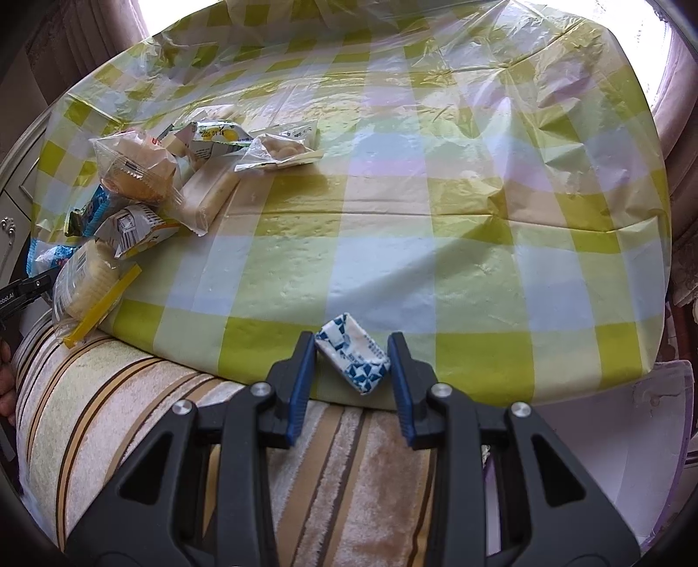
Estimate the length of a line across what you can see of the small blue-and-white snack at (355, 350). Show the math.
True span ~ 2.0 cm
Edge pixels: (336, 368), (370, 337)
Apparent span = sqrt((370 - 336)**2 + (368 - 337)**2) = 46 px
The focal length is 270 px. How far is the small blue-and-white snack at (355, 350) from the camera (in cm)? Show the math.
Depth = focal length * true span / apparent span = 270 * 2.0 / 46 = 11.7 cm
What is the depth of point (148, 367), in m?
0.117
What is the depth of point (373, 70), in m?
0.286
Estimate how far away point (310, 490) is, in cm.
7.1
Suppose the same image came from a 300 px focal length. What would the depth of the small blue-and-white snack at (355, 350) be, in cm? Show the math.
Depth = focal length * true span / apparent span = 300 * 2.0 / 46 = 13.0 cm
